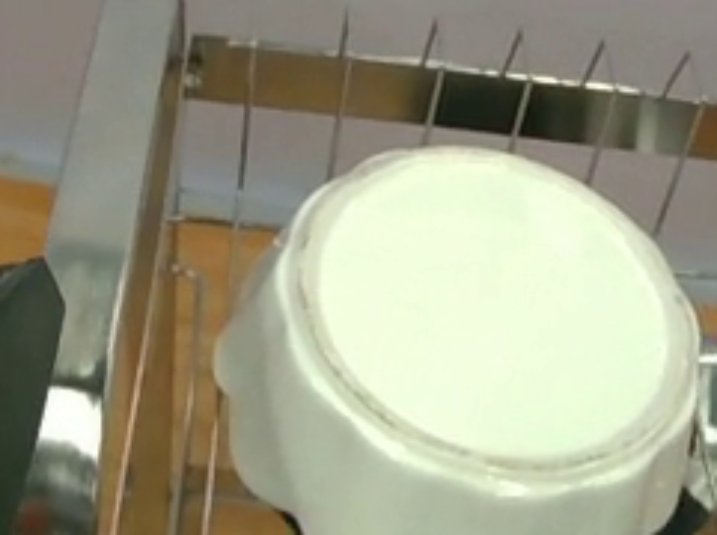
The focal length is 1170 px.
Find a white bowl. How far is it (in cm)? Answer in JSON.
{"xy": [456, 355], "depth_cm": 29.6}
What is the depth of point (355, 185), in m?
0.33
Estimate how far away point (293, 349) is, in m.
0.29
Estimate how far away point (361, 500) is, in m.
0.28
